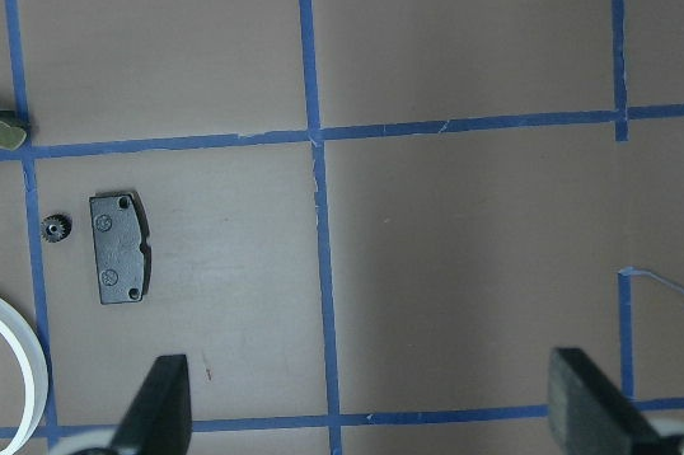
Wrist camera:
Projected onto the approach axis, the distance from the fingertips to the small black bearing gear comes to 0.315 meters.
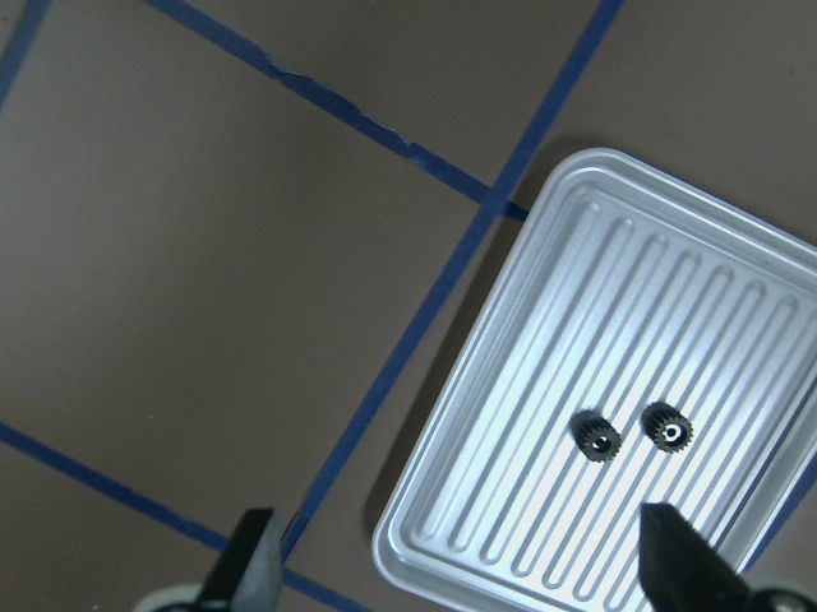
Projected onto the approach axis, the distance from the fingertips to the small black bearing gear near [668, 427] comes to 0.158 meters.
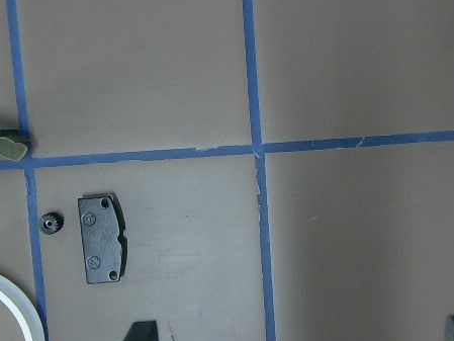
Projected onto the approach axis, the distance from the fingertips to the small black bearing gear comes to 0.314 meters.
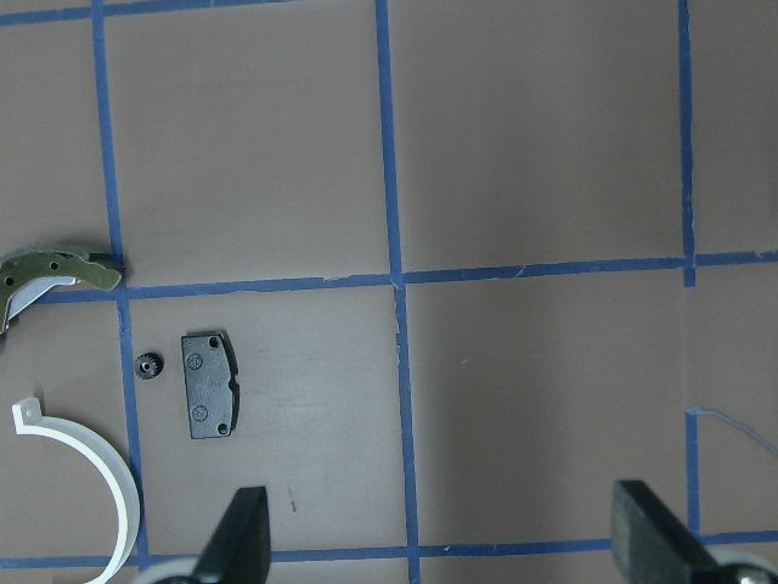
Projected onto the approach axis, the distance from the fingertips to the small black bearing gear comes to 0.316 meters.
